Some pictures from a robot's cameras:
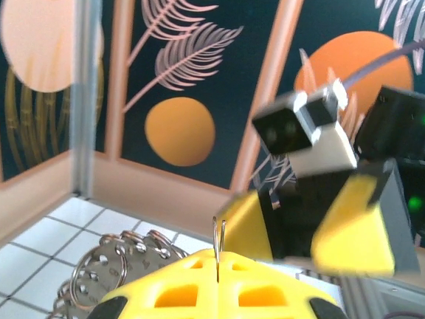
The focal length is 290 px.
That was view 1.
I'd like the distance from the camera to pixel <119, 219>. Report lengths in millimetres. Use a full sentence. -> Pixel <119, 219> has a depth from the camera of 723 millimetres.
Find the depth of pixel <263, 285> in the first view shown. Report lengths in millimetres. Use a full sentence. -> The distance from the camera to pixel <263, 285> in the first view shown is 71 millimetres.
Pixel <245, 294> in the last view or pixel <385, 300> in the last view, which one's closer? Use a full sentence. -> Of pixel <385, 300> in the last view and pixel <245, 294> in the last view, the camera is closer to pixel <245, 294> in the last view.
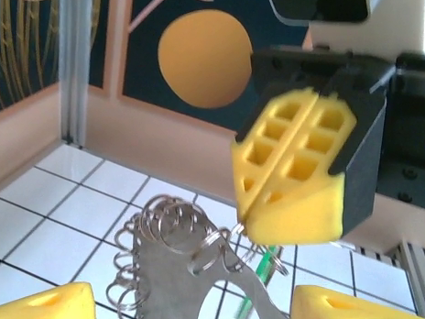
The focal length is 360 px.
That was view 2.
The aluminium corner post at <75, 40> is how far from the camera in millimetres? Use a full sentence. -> In this image, the depth of the aluminium corner post at <75, 40> is roughly 680 millimetres.
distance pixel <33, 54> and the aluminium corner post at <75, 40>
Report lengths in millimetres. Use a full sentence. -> The distance separating pixel <33, 54> and the aluminium corner post at <75, 40> is roughly 99 millimetres.
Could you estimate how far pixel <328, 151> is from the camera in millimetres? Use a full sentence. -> Pixel <328, 151> has a depth from the camera of 145 millimetres.
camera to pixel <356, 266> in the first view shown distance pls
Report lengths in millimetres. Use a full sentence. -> From where the picture was taken, pixel <356, 266> in the first view shown is about 141 millimetres away.
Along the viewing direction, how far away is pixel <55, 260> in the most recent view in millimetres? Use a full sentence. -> From the look of it, pixel <55, 260> in the most recent view is 495 millimetres from the camera.
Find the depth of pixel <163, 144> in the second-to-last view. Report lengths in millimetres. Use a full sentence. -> Along the camera's viewing axis, pixel <163, 144> in the second-to-last view is 748 millimetres out.
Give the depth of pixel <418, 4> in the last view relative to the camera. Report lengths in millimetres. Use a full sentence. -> Pixel <418, 4> in the last view sits 146 millimetres from the camera.
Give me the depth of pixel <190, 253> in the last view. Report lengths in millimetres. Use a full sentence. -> Measured from the camera, pixel <190, 253> in the last view is 144 millimetres away.
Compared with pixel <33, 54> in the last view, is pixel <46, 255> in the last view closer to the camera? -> Yep.
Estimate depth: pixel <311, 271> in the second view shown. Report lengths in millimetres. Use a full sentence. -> The camera depth at pixel <311, 271> in the second view shown is 606 millimetres.
